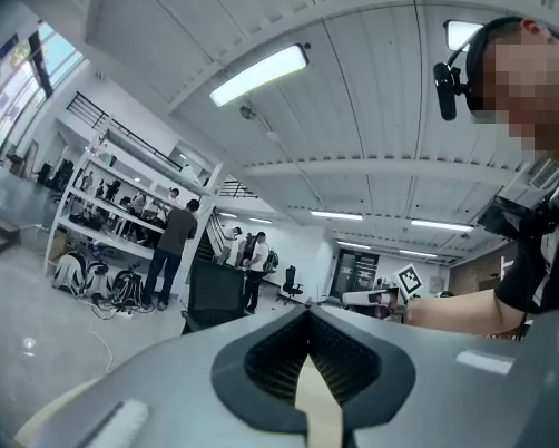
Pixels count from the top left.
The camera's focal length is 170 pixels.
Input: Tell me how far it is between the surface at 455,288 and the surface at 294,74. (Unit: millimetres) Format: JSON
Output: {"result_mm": 6982}
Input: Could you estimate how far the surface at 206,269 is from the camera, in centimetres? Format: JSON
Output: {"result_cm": 117.4}
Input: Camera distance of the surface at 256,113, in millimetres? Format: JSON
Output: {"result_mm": 2114}
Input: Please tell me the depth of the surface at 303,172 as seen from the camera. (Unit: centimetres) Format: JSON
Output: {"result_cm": 281.6}
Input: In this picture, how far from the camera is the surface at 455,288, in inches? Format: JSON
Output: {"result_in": 136.9}
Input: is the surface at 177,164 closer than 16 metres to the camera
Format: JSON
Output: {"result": true}
